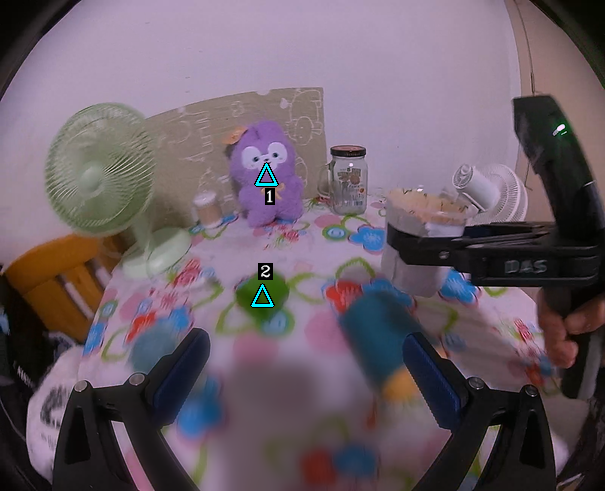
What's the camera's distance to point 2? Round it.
From the lens, point 2 is about 25 centimeters away.

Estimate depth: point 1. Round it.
From where the picture was taken, point 1 is about 42 centimeters away.

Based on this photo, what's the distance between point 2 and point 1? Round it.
As the crow flies, point 2 to point 1 is 27 centimeters.

